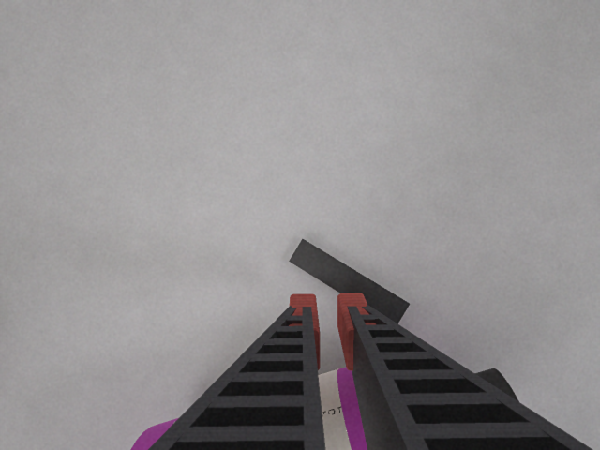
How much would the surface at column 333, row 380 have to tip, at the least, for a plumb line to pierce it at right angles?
80°
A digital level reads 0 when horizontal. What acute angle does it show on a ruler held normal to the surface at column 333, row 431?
51°
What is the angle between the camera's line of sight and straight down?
9°
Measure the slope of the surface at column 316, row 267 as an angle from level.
0°
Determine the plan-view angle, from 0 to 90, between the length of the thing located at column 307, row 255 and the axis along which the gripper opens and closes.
32°
